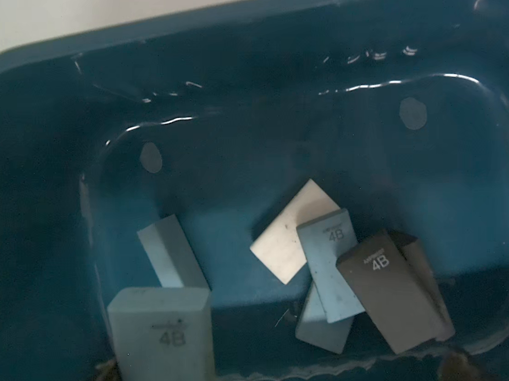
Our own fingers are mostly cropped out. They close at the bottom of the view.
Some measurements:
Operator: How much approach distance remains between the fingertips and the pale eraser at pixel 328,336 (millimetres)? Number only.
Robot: 45
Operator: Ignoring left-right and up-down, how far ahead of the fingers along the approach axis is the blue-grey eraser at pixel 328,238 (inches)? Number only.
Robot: 2
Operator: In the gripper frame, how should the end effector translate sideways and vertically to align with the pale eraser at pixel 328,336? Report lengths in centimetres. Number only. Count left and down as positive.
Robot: (-2, 4)
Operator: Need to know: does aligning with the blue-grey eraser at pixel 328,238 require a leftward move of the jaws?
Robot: nope
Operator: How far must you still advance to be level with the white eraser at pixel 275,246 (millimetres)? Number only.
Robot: 61
